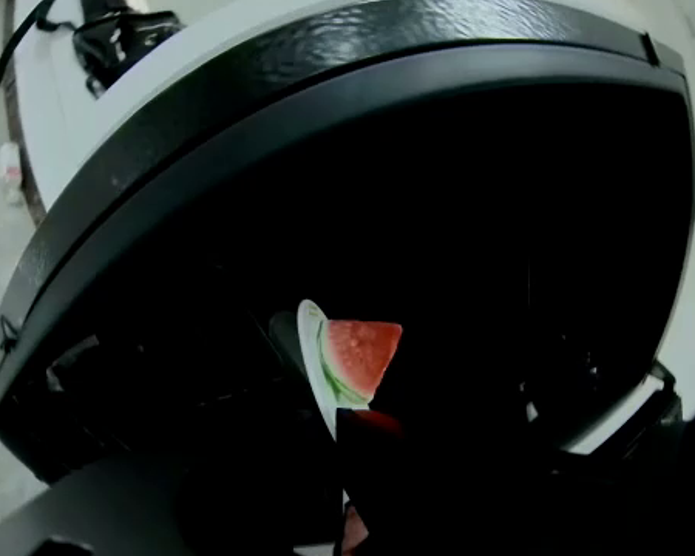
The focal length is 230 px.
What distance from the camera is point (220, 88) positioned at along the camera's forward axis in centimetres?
4.4

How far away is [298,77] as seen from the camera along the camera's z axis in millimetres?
46

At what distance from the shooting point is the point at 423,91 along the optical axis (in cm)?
5.1

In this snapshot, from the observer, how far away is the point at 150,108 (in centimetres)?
4.2
